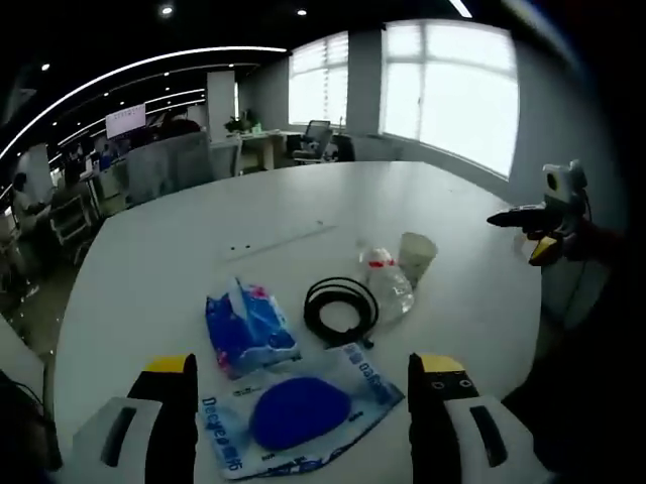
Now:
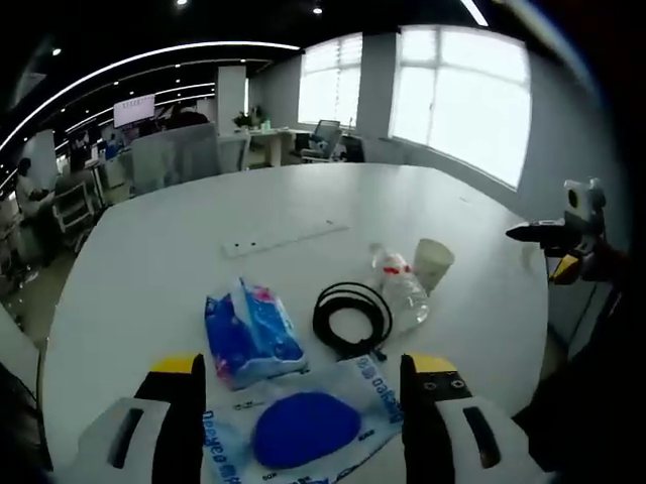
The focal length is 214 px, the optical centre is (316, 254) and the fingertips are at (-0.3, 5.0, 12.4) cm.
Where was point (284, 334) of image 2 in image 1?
[278, 326]
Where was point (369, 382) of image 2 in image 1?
[357, 367]
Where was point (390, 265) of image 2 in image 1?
[375, 259]
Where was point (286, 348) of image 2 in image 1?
[279, 339]
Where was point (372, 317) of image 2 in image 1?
[360, 308]
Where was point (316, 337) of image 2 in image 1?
[307, 328]
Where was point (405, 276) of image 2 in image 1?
[389, 269]
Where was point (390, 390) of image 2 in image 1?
[376, 374]
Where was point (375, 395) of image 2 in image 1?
[363, 379]
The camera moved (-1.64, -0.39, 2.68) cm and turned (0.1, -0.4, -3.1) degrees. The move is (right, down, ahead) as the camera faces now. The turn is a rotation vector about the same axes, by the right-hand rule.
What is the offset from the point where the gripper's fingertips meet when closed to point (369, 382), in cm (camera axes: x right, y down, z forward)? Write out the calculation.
In image 1: (357, 367)
Lens distortion: too large to triangulate
Depth ≈ 20.7 cm
Right of the camera ≈ 6.1 cm
Down from the camera ≈ 14.7 cm
Offset = (right, down, depth) − fingertips = (6.1, 14.7, 20.7) − (-0.3, 5.0, 12.4) = (6.4, 9.7, 8.3) cm
Between the fingers? no
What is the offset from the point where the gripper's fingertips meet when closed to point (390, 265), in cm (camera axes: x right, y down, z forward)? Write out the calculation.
In image 1: (375, 259)
Lens distortion: too large to triangulate
Depth ≈ 33.1 cm
Right of the camera ≈ 11.9 cm
Down from the camera ≈ 1.8 cm
Offset = (right, down, depth) − fingertips = (11.9, 1.8, 33.1) − (-0.3, 5.0, 12.4) = (12.2, -3.2, 20.7) cm
Between the fingers? no
